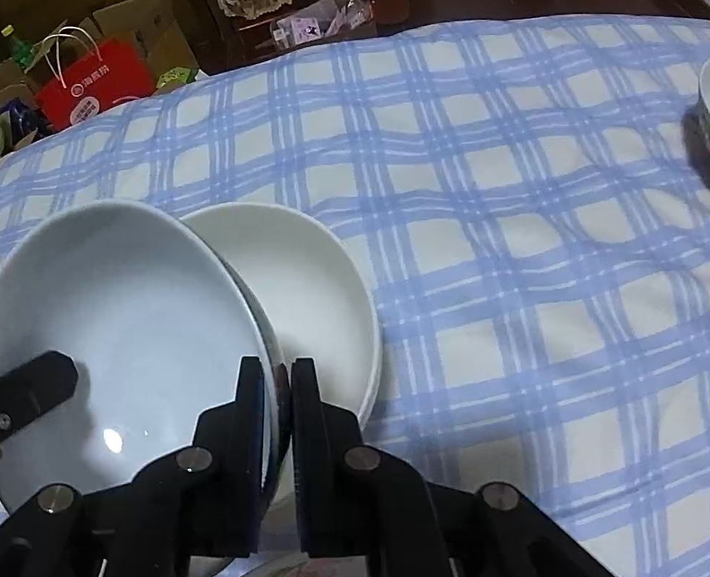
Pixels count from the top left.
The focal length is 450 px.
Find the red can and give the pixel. Red can not visible.
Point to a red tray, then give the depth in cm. No red tray in view.
